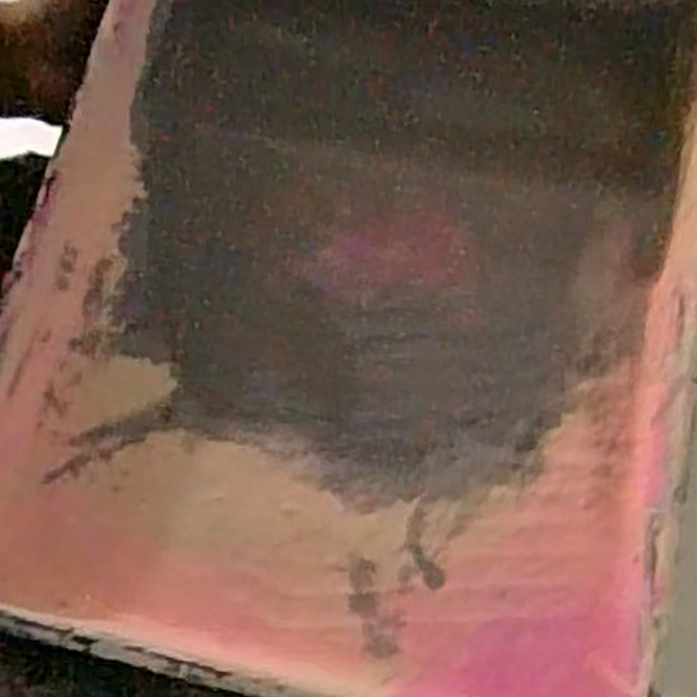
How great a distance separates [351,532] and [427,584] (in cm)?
3.6

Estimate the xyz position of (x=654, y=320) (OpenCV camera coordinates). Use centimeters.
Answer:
(13.1, -1.2, 41.0)

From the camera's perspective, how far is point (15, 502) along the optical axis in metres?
0.397

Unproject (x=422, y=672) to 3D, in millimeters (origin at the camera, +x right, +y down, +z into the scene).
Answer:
(28, 123, 371)

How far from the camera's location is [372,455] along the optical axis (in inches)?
16.10

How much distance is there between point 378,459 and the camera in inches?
16.05

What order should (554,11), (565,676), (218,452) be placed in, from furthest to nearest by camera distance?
(554,11) → (218,452) → (565,676)

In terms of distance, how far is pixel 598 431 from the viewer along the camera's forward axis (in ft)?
1.319

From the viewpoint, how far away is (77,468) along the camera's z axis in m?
0.403

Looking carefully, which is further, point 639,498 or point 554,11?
point 554,11

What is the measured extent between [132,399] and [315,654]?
131 mm

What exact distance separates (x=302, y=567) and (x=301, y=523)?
0.056 ft

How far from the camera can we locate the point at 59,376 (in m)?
0.417

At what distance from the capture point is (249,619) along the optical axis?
0.380m

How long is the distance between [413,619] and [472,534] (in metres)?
0.041

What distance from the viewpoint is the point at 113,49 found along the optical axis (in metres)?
0.436

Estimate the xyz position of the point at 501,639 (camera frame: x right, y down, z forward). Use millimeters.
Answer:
(59, 112, 376)

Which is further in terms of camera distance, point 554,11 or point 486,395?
point 554,11

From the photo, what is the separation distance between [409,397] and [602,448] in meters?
0.084

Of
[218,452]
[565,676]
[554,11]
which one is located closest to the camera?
[565,676]

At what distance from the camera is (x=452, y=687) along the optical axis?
36.9 centimetres

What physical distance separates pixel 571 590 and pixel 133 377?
203 millimetres
